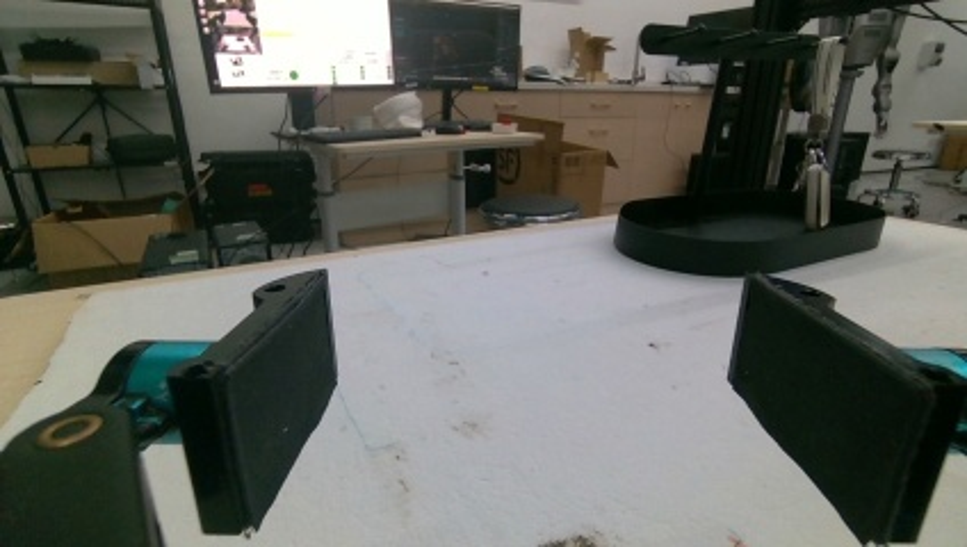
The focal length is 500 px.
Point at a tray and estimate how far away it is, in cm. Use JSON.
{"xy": [680, 245], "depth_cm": 43.5}
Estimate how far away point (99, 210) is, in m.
1.995
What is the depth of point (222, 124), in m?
2.629
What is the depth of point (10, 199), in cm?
240.1
